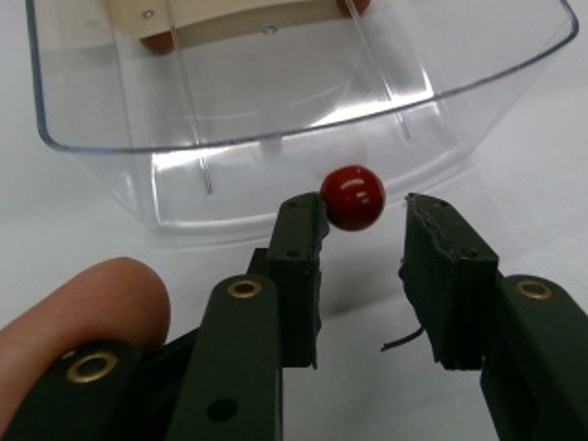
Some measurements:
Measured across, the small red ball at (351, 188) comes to 1.4 centimeters.
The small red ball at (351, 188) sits 9.4 centimeters from the camera.
